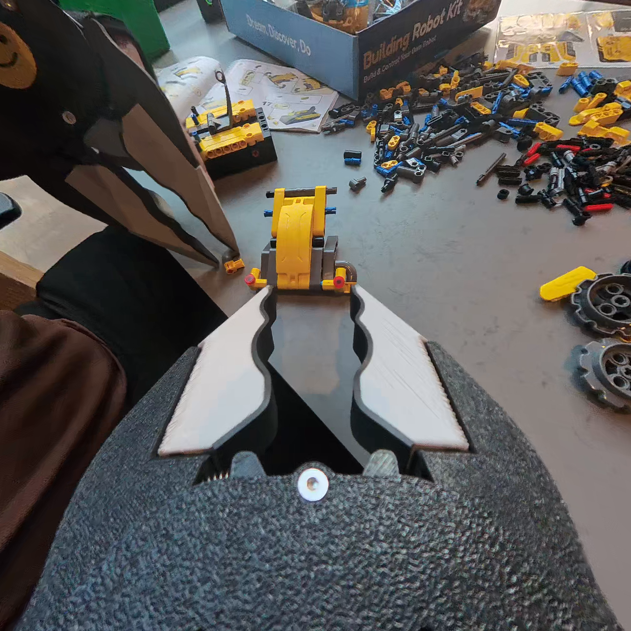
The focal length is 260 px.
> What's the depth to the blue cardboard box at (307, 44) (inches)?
12.1 inches
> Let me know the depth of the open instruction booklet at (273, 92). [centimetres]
33.2 centimetres
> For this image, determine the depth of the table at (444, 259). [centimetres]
19.8 centimetres
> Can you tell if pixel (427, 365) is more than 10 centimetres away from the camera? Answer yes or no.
no
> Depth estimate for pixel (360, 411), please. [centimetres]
7.2 centimetres
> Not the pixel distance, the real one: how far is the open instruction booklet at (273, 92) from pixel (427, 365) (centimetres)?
39.5 centimetres
